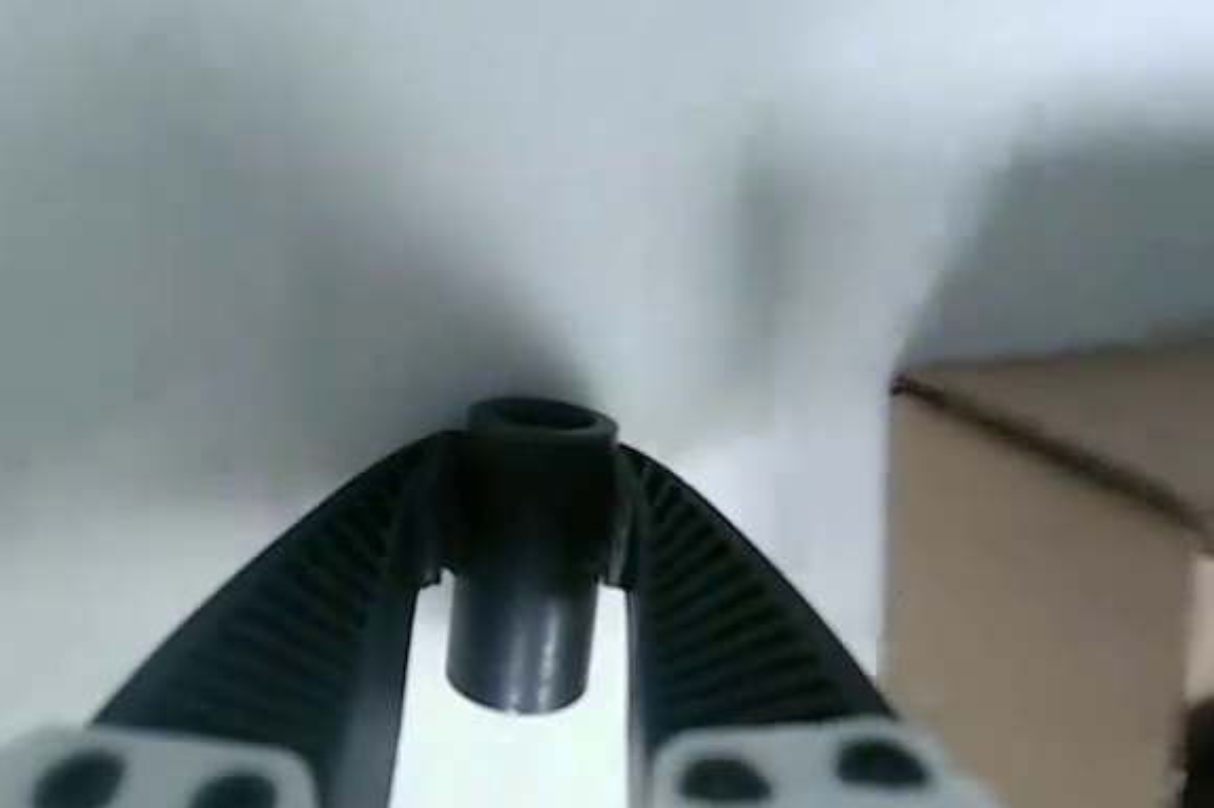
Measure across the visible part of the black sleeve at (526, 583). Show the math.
Real size: about 4.6 cm
Edge pixels: (508, 712), (552, 401)
Apparent size = sqrt((552 - 508)^2 + (712 - 401)^2) = 314 px
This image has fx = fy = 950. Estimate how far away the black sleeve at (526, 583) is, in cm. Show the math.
Depth = focal length * real size / apparent size = 950 * 4.6 / 314 = 13.9 cm
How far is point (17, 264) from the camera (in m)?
0.14
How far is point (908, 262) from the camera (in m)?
0.16
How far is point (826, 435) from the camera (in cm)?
16.8
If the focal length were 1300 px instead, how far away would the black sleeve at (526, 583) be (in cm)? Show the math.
Depth = focal length * real size / apparent size = 1300 * 4.6 / 314 = 19.0 cm
